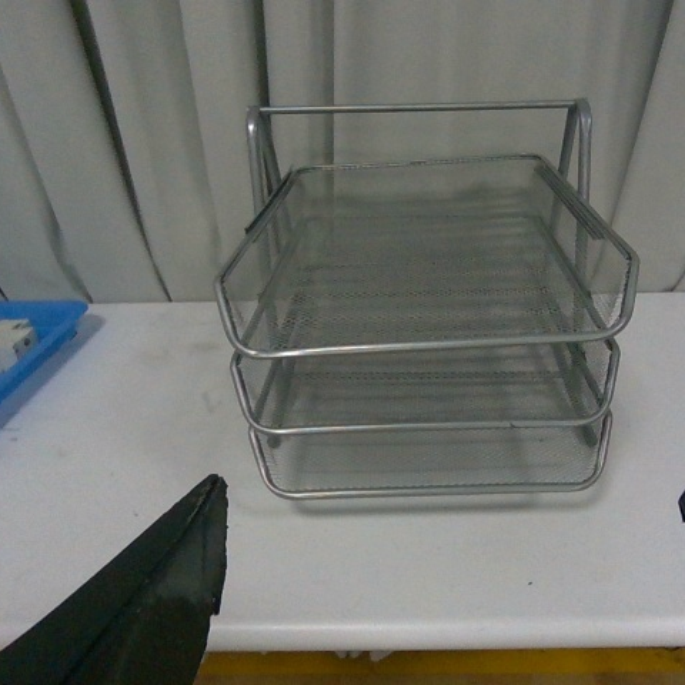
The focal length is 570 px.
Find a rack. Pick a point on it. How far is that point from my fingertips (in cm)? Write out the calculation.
Where the fingertips would meet: at (436, 477), depth ≈ 10.0 cm
Rack: at (491, 371), depth ≈ 57.8 cm
Forward = object depth − fingertip depth = 57.8 − 10.0 = 47.8 cm
Right of the fingertips ≈ 9.4 cm
Down from the fingertips ≈ 0.0 cm
Distance = √(forward² + right² + down²) = √(47.8² + 9.4² + 0.0²) = 48.7 cm
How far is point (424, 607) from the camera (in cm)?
36.7
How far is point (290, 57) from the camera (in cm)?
56.7
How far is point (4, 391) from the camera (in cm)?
57.0
